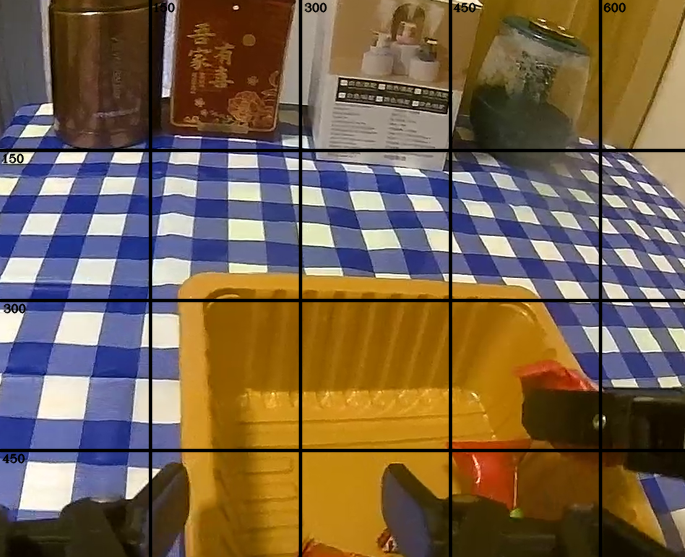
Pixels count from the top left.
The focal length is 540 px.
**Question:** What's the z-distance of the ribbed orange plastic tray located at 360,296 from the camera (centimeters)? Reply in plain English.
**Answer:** Seen from the camera, the ribbed orange plastic tray located at 360,296 lies at a depth of 28.6 cm.

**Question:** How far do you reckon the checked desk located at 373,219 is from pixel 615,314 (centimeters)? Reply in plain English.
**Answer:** In the real scene, the checked desk located at 373,219 and pixel 615,314 are separated by 22.5 cm, point to point.

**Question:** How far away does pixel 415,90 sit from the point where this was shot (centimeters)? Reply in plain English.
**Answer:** The camera is separated from pixel 415,90 by 48.3 cm.

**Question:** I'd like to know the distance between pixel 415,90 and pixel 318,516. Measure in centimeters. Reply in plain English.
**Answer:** A string stretched from pixel 415,90 to pixel 318,516 would measure 38.4 cm.

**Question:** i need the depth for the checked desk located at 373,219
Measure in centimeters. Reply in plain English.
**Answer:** The depth at the checked desk located at 373,219 is 45.6 cm.

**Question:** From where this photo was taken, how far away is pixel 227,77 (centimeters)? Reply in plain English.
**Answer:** The range from the camera to pixel 227,77 is 47.7 cm.

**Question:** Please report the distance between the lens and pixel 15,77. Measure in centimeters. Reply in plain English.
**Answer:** Pixel 15,77 is at a depth of 62.5 cm.

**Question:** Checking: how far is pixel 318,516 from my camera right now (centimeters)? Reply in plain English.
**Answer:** Pixel 318,516 has a depth from the camera of 24.7 cm.

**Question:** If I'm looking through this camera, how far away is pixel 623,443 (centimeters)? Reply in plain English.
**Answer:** The z-distance from the camera to pixel 623,443 is 13.6 cm.

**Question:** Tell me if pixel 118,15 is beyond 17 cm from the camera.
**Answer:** yep

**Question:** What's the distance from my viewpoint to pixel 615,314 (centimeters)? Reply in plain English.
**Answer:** The distance between the camera and pixel 615,314 comes out to 42.5 cm.

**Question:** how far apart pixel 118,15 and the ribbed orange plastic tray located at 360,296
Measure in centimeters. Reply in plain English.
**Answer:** Pixel 118,15 and the ribbed orange plastic tray located at 360,296 sit about 33.7 cm from each other.

